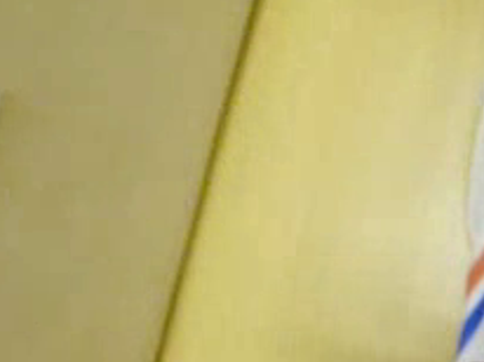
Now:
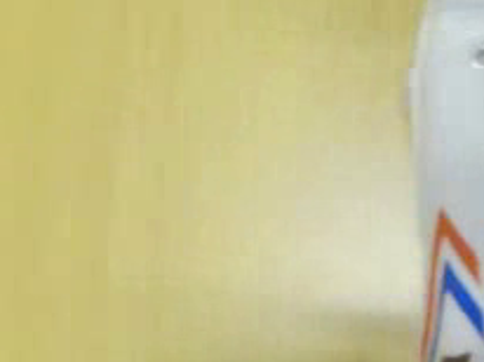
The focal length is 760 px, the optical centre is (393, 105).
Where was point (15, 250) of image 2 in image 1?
[307, 243]
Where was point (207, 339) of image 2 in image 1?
out of view
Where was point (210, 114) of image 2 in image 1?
out of view
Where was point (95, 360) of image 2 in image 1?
out of view
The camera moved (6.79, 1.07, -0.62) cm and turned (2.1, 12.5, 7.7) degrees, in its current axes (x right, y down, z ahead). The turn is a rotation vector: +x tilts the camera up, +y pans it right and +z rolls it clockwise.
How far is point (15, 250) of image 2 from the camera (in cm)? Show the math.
Match in image 1: (307, 243)
Lens distortion: too large to triangulate
Depth ≈ 26.9 cm
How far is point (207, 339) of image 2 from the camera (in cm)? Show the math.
Match in image 1: out of view, so can't triangulate
Depth ≈ 25.2 cm
